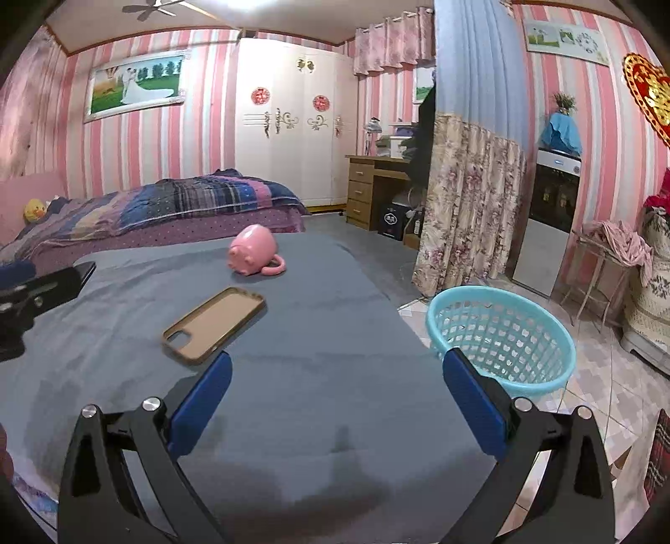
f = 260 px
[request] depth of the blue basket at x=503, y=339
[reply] The camera is 0.410 m from the blue basket at x=503, y=339.
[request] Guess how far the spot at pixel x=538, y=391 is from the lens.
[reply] Depth: 0.198 m.
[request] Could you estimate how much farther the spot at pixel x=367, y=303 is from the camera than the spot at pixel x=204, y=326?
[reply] The spot at pixel x=367, y=303 sits 0.076 m further back.
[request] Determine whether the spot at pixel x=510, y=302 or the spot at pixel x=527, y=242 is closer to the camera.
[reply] It's the spot at pixel x=510, y=302.
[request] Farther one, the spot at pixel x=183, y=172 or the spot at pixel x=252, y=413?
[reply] The farther one is the spot at pixel x=183, y=172.
